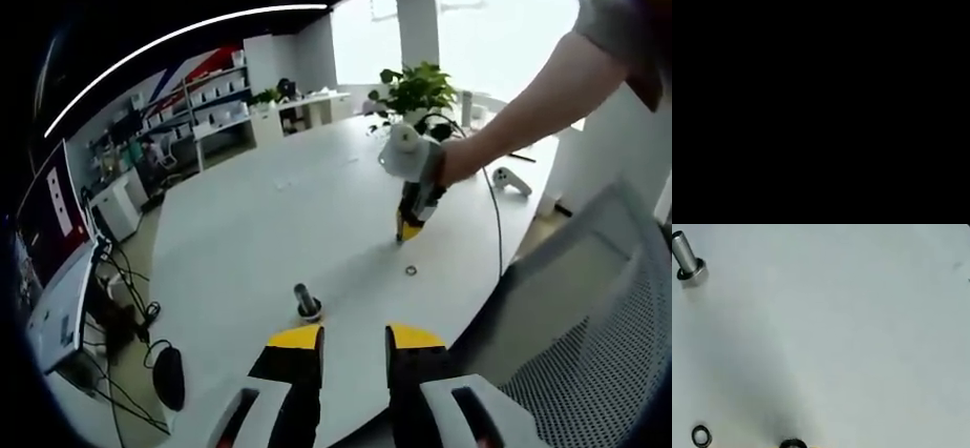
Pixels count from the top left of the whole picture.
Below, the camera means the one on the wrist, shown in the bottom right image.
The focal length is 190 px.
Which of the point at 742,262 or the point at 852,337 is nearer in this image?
the point at 852,337

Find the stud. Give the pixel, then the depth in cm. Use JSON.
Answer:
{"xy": [685, 255], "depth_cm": 14.2}

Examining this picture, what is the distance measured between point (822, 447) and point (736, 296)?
0.157 m

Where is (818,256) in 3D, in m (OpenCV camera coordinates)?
(0.001, -0.094, 0.213)

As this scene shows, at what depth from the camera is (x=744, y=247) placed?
0.209 meters

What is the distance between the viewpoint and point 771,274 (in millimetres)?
190

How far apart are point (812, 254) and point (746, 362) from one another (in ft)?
0.482

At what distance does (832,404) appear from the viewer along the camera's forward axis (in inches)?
5.46

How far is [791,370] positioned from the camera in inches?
5.74

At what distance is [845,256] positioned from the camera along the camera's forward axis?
220 millimetres

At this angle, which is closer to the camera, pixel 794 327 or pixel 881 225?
pixel 794 327

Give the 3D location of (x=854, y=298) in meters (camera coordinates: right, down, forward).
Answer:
(0.035, -0.039, 0.190)

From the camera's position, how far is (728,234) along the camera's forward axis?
0.736 ft

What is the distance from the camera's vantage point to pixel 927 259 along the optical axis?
262mm

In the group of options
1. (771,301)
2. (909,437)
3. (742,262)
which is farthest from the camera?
(742,262)

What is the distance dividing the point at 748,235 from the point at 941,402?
30.2cm

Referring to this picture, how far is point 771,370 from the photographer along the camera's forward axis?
14.3cm

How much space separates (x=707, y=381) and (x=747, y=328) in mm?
58
